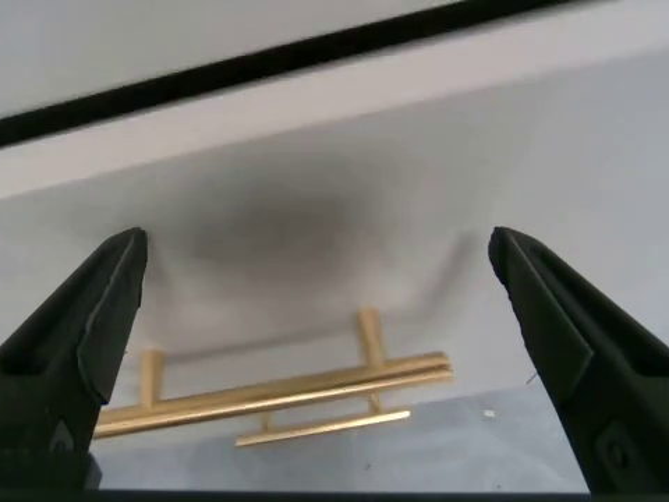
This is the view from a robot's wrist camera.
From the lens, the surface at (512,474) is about 54.3 cm away.
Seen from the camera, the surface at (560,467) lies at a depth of 53.2 cm.
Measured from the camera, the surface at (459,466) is 57.0 cm away.
